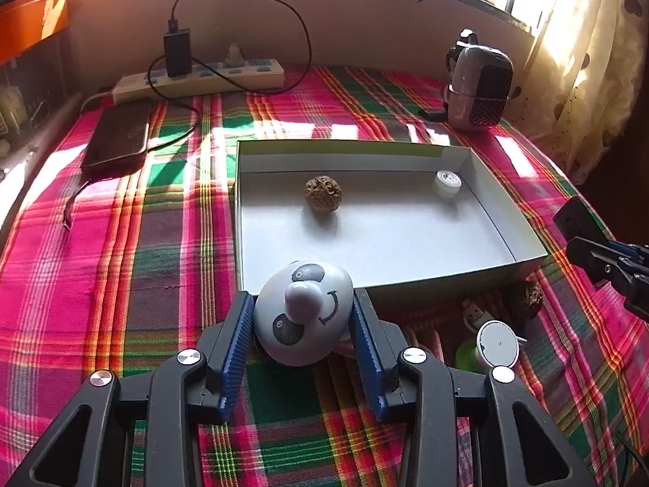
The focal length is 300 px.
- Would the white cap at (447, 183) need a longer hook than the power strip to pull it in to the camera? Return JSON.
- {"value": "no"}
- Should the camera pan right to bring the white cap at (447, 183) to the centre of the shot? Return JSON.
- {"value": "yes"}
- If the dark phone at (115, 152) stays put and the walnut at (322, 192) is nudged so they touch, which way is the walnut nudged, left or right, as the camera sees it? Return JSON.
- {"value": "left"}
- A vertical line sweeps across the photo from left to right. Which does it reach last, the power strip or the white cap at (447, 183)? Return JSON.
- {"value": "the white cap"}
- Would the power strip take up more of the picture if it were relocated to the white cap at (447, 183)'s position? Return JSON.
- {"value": "yes"}
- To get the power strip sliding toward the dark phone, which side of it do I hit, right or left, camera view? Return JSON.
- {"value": "right"}
